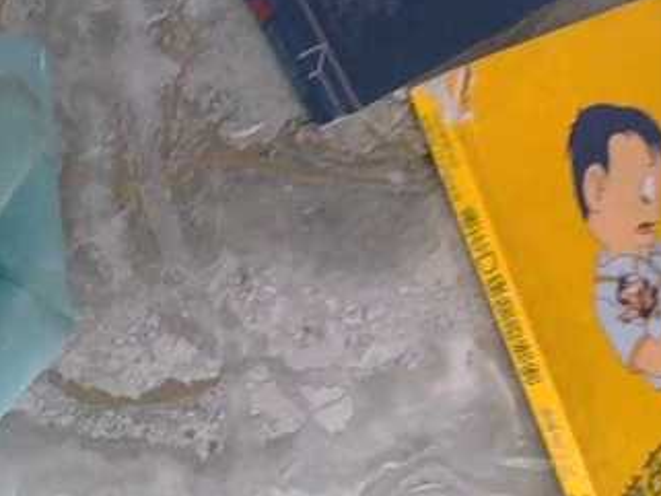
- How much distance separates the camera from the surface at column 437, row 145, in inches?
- 9.4in.
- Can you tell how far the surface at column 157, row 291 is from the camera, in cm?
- 19.8cm.
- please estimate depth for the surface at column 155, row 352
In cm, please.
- 19.6cm.
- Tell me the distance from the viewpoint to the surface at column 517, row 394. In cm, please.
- 25.5cm.
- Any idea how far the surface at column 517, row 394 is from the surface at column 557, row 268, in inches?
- 1.7in.
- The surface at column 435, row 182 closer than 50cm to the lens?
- Yes.
